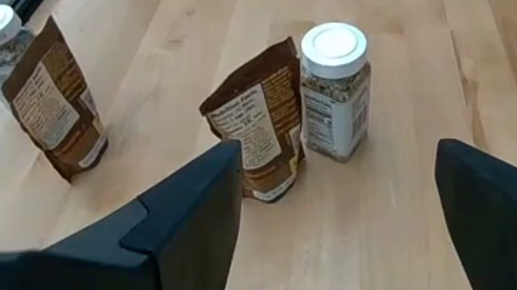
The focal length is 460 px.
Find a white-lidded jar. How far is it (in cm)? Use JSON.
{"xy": [336, 73], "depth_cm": 30.5}
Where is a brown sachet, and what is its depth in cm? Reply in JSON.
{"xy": [250, 110], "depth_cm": 29.9}
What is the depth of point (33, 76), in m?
0.32
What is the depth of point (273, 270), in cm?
31.6
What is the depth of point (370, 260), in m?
0.32
